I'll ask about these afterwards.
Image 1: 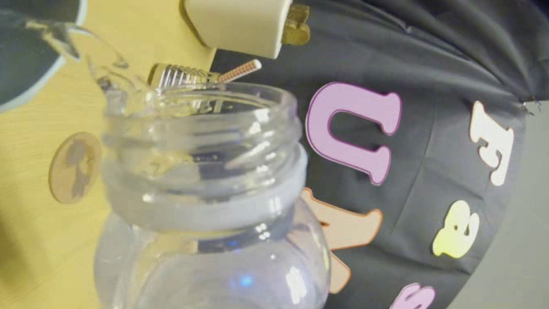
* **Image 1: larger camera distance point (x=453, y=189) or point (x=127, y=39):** point (x=453, y=189)
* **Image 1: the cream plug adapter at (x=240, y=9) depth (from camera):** 37cm
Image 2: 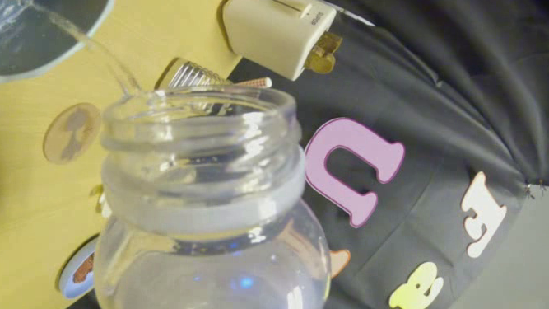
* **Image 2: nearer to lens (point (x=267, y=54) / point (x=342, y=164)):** point (x=267, y=54)
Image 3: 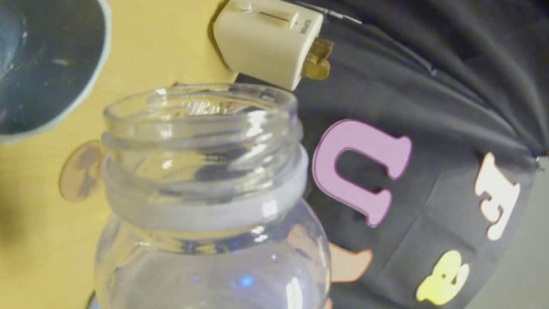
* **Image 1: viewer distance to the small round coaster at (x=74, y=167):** 26cm
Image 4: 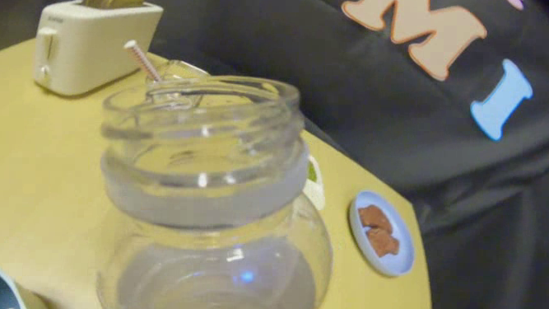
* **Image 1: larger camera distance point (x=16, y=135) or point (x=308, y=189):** point (x=308, y=189)
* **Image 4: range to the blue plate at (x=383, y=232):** 49cm
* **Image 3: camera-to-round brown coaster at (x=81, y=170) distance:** 29cm
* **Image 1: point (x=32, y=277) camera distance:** 18cm
